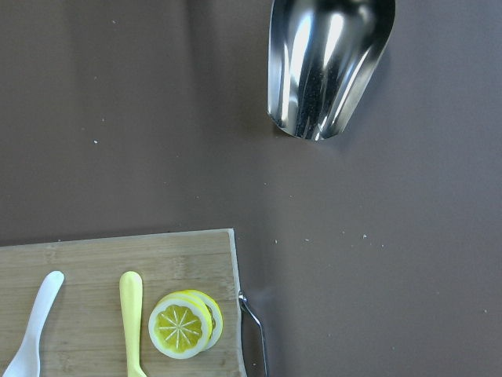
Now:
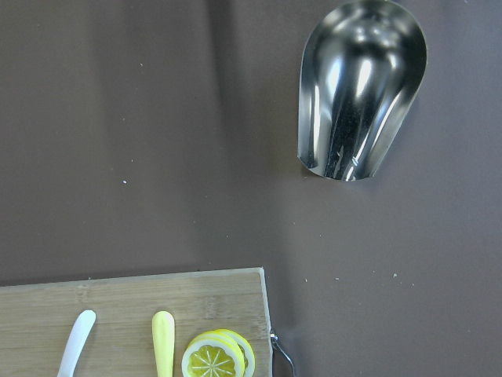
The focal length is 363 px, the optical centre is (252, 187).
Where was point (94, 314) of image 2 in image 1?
[62, 275]
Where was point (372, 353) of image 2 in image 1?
[341, 314]
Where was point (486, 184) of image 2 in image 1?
[456, 144]
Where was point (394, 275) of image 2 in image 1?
[364, 236]
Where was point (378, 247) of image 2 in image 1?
[348, 208]
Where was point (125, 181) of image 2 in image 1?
[95, 141]
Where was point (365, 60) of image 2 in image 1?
[335, 15]
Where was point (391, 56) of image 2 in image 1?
[363, 10]
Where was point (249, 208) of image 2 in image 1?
[220, 169]
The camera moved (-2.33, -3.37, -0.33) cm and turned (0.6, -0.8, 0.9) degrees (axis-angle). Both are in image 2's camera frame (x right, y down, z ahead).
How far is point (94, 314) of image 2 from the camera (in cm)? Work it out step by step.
In image 1: (62, 275)
Lens distortion: small
Without the rotation = (62, 275) rotated by (-0.6, 0.8, -0.9) degrees = (69, 281)
Disparity in y = 281 - 314 = -33 px
Pixels from centre = 281 - 187 = 94 px
Depth = (focal length · move down - pixels from centre · move ahead) / disparity = (363 · (-3.37) - 94 · (-0.33)) / (-33) = (-1223.31 - (-31.02)) / (-33) = -1192.29 / (-33) = 36.1 cm
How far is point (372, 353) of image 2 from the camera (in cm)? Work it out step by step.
In image 1: (341, 314)
Lens distortion: small
Without the rotation = (341, 314) rotated by (-0.6, 0.8, -0.9) degrees = (349, 317)
Disparity in y = 317 - 353 = -36 px
Pixels from centre = 317 - 187 = 130 px
Depth = (focal length · move down - pixels from centre · move ahead) / disparity = (363 · (-3.37) - 130 · (-0.33)) / (-36) = (-1223.31 - (-42.9)) / (-36) = -1180.41 / (-36) = 32.8 cm
